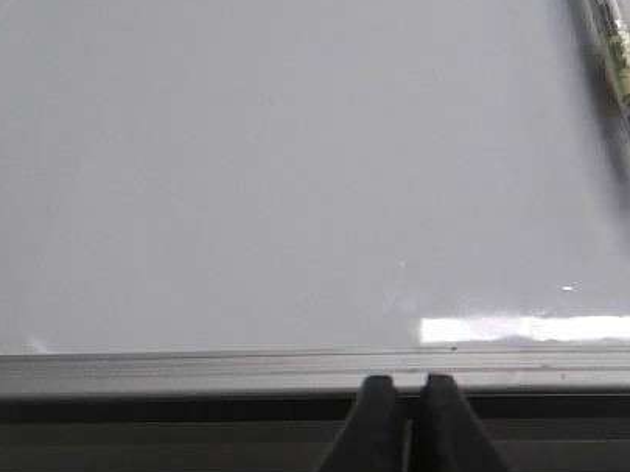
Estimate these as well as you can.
**With respect to the gripper, is the whiteboard located at column 254, row 120 located on the left or on the right?**
left

**Estimate how much forward motion is left before the fingertips come level with the whiteboard located at column 254, row 120. I need it in m.**
0.259

